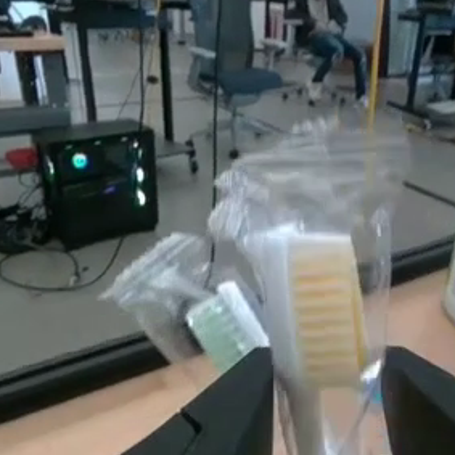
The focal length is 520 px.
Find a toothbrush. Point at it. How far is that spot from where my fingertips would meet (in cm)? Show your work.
Where the fingertips would meet: at (325, 364), depth ~ 11.0 cm
Toothbrush: at (225, 325), depth ~ 13.4 cm
Forward = object depth - fingertip depth = 13.4 - 11.0 = 2.4 cm
Right of the fingertips ~ -2.3 cm
Down from the fingertips ~ -0.6 cm
Total distance = sqrt(forward**2 + right**2 + down**2) = sqrt(2.4**2 + (-2.3)**2 + (-0.6)**2) = 3.4 cm
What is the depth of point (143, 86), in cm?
294.8
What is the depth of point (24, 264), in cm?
212.3
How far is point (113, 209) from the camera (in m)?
2.325
